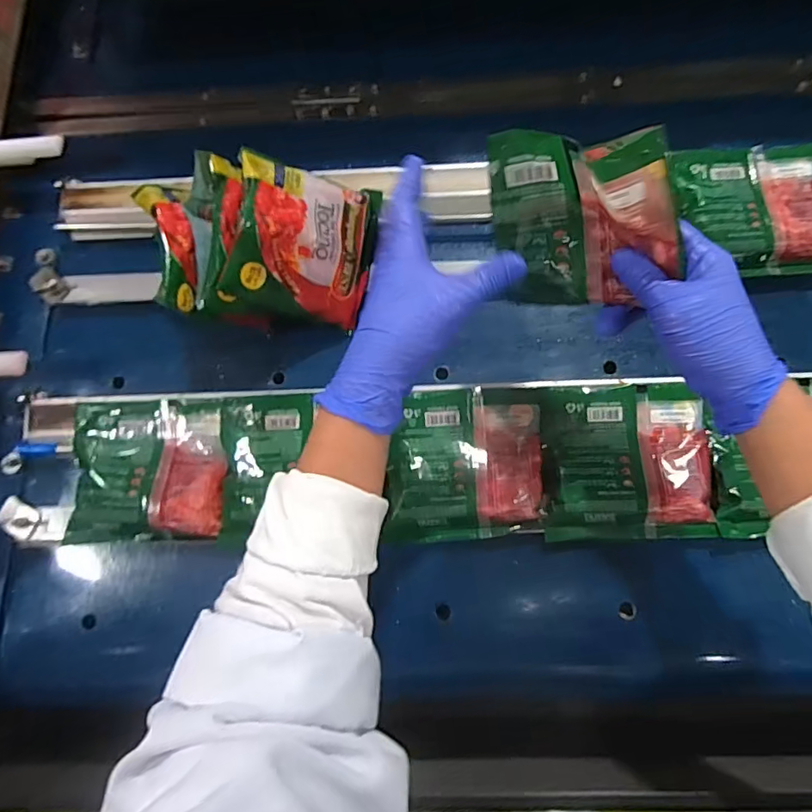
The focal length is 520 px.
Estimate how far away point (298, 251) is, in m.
0.46
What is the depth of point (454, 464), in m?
0.45
